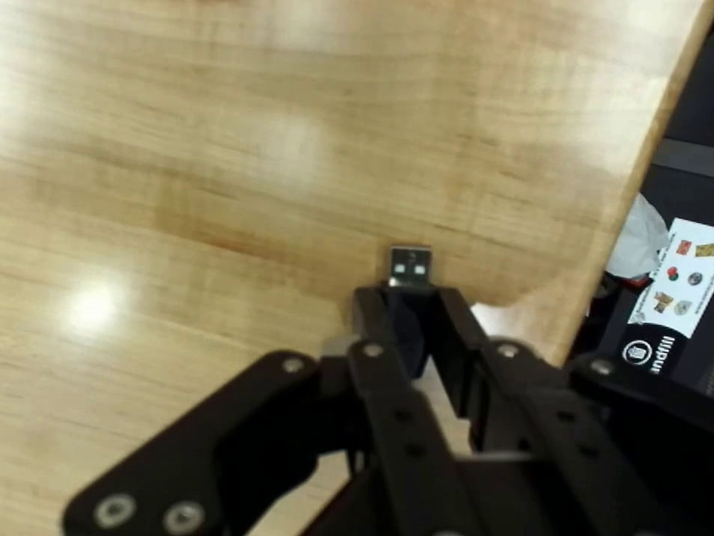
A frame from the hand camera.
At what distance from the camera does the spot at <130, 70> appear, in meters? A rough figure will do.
0.15 meters.
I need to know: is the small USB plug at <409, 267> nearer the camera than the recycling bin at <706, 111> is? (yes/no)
Yes.
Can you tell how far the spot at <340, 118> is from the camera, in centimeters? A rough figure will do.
16 centimeters.
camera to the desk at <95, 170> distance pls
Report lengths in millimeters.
161 millimeters.
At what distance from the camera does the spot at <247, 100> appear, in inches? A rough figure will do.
6 inches.
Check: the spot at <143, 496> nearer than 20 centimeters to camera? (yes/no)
Yes.
